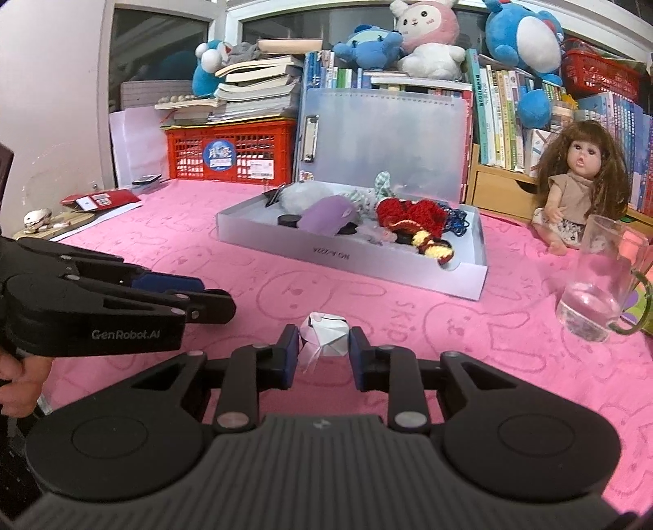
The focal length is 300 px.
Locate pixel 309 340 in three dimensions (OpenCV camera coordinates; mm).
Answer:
(-6, 36, 134)

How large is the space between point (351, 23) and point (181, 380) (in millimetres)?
966

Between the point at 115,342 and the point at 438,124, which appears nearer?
the point at 115,342

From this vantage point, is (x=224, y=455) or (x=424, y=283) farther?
(x=424, y=283)

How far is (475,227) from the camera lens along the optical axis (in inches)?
15.38

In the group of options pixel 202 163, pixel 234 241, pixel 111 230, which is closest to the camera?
pixel 234 241

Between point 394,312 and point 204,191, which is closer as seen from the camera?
point 394,312

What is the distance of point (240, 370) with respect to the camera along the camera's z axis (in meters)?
0.077

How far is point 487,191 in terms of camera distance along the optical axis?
0.519 m

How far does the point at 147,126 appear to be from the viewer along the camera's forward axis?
65.4 cm

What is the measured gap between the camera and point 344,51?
0.551 metres

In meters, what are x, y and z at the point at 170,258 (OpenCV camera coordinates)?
(-0.176, -0.002, 0.320)

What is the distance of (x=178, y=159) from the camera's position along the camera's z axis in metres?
0.742

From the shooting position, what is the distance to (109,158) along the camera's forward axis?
1.907 ft

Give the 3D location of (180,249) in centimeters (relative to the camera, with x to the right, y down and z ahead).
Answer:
(-17.5, -1.3, 34.3)

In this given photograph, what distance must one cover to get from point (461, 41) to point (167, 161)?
0.841 meters

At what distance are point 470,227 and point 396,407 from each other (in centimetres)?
43.9

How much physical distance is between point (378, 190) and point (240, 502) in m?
0.429

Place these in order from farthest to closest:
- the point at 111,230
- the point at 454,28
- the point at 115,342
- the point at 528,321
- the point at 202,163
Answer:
the point at 202,163 → the point at 454,28 → the point at 111,230 → the point at 528,321 → the point at 115,342

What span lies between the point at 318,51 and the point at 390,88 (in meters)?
0.180

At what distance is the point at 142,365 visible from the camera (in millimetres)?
175

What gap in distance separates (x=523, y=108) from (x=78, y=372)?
0.735m

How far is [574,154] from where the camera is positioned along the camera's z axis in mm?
358
